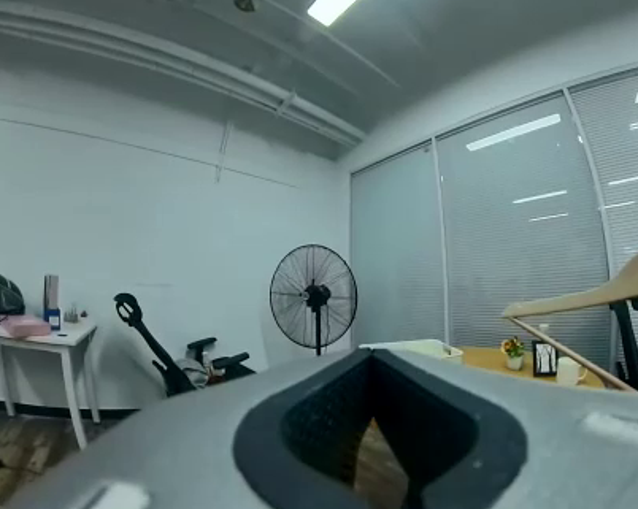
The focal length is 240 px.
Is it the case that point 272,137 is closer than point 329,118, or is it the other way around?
point 329,118

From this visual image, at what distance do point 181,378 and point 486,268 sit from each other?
2.023 meters

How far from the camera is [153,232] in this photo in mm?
1704

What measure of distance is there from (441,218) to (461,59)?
4.593 ft

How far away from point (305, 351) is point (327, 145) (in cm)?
224.6

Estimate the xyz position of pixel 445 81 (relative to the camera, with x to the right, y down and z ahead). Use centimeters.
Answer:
(100.9, -145.6, 151.7)

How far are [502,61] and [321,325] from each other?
247.2cm

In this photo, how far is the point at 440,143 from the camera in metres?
1.600

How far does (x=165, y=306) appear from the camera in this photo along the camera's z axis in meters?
1.724

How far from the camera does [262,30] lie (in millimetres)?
1583

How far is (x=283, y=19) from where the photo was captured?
1600mm

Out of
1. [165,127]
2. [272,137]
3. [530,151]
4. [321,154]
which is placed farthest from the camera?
[321,154]

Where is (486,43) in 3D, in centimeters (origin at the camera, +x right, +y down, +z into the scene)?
(126.4, -169.0, 117.9)

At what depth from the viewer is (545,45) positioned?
820 mm

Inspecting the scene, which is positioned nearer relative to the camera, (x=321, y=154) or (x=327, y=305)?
(x=327, y=305)

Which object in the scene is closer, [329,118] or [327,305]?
[327,305]

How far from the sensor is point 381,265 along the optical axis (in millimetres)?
2059

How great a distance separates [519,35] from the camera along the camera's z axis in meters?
0.951

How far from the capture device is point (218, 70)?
1471 millimetres

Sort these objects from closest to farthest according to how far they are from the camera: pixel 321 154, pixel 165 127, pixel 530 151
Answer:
pixel 530 151 < pixel 165 127 < pixel 321 154

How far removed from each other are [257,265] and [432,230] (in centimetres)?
148.7

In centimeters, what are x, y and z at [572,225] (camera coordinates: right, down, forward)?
(139.5, -12.8, 88.0)

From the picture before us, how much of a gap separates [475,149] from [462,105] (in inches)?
16.03
